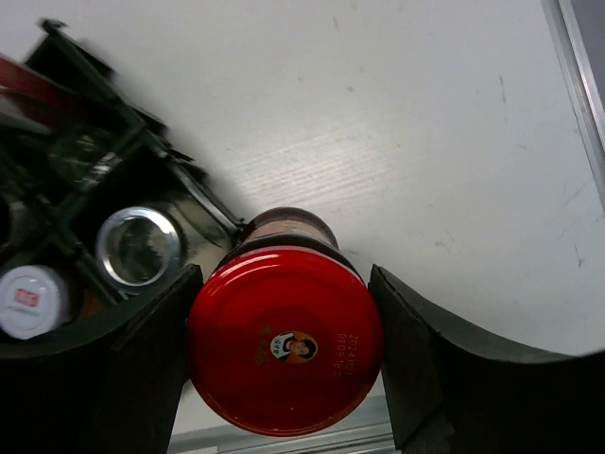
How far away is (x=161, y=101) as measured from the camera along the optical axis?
0.389 metres

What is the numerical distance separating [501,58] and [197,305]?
0.370m

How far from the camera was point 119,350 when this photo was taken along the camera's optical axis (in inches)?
3.23

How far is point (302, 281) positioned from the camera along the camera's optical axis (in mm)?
109

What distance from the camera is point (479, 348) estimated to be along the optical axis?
0.070 m

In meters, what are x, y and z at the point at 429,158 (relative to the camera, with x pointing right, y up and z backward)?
(0.121, 0.071, -0.353)

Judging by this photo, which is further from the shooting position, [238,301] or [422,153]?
[422,153]

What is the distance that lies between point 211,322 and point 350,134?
0.290 m

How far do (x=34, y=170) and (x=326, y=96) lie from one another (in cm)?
28.3

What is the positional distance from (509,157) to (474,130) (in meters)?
0.041

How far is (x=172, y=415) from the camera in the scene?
0.116 metres

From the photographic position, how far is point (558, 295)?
1.106 ft

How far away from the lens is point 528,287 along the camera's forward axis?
1.118 ft

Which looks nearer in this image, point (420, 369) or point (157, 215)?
point (420, 369)

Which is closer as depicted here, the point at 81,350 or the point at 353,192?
the point at 81,350

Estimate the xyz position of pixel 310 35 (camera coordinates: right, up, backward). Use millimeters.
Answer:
(8, 198, -369)

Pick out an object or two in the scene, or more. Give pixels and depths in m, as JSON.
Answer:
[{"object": "red-lidded jar", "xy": [284, 345], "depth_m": 0.112}]

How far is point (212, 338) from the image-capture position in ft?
0.368
